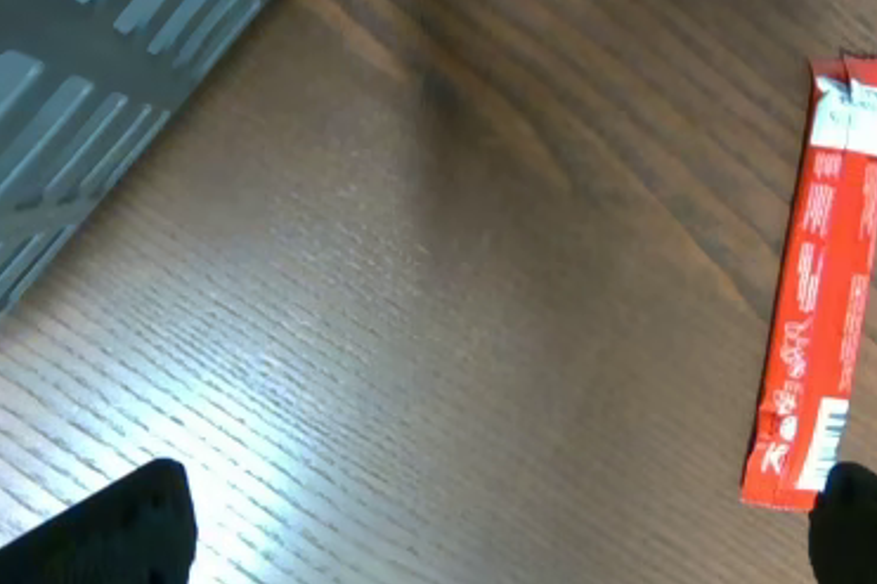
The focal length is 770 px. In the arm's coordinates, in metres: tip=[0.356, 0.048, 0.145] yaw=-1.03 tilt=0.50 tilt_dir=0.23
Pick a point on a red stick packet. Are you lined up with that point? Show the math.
Red stick packet: pixel (856, 81)
Where the gripper would land: (415, 346)
Gap right in the picture ≈ 0.150 m
Gap up in the picture ≈ 0.090 m
Picture right, in the arm's axes = (cos(yaw), sin(yaw)) = (cos(-1.03), sin(-1.03)) = (0.515, -0.857)
Picture up, in the arm's axes = (-sin(yaw), cos(yaw)) = (0.857, 0.515)
Move = gap right × picture right + gap up × picture up = 0.150 × (0.515, -0.857) + 0.090 × (0.857, 0.515) = (0.154, -0.082) m
Goal = tip + move = (0.356, 0.048) + (0.154, -0.082) = (0.510, -0.034) m
Length of the move = √(0.154² + (-0.082)²) = 0.174 m
Lined up (within 0.02 m)? 0.174 ≥ 0.02, so no
